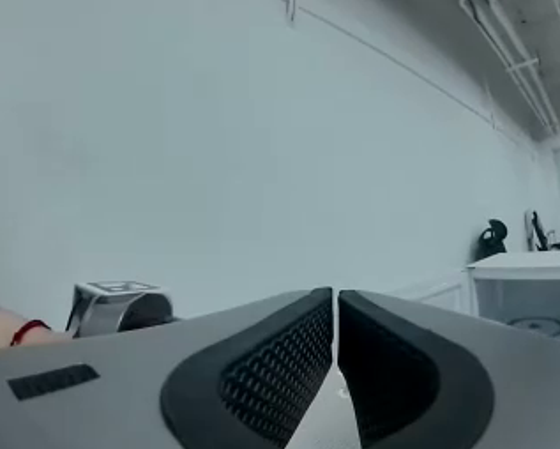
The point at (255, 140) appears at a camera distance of 33.9 inches.
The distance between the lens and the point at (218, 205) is 31.6 inches.
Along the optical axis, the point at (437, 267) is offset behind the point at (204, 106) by 22.7 inches.
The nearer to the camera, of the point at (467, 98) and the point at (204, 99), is the point at (204, 99).
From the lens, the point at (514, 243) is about 86.9 inches away.
